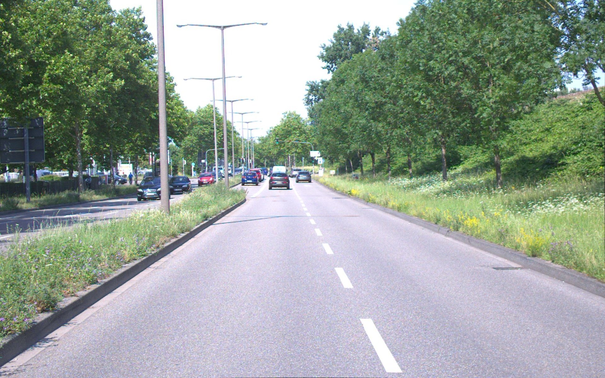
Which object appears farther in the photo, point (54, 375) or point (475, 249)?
point (475, 249)

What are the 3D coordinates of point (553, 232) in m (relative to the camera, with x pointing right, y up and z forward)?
(4.29, -0.79, 18.32)

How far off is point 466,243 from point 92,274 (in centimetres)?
1168

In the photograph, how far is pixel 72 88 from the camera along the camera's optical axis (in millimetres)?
54449

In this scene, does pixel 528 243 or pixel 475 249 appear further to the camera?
pixel 475 249

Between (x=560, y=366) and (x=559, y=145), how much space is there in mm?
43363

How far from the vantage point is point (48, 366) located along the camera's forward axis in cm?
845

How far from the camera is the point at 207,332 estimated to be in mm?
10211

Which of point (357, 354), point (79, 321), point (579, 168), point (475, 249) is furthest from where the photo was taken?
point (579, 168)

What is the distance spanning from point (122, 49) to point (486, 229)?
57.3 meters

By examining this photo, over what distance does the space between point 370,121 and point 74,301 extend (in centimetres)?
5868

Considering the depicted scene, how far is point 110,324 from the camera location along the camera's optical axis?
422 inches

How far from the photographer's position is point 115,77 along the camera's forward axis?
248 feet

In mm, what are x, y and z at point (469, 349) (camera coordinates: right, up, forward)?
(1465, -1414, 9371)

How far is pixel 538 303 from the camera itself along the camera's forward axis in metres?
12.5

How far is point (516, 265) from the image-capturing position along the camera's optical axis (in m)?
17.7

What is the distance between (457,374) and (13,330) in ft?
11.1

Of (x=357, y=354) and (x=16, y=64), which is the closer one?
(x=357, y=354)

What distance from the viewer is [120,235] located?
18255 millimetres

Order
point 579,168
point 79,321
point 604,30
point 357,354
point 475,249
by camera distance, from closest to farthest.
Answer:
point 357,354
point 79,321
point 475,249
point 604,30
point 579,168

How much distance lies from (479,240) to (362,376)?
1492 centimetres

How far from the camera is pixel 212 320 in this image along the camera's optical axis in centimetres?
1108

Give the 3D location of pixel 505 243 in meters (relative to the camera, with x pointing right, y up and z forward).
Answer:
(3.91, -1.10, 20.59)
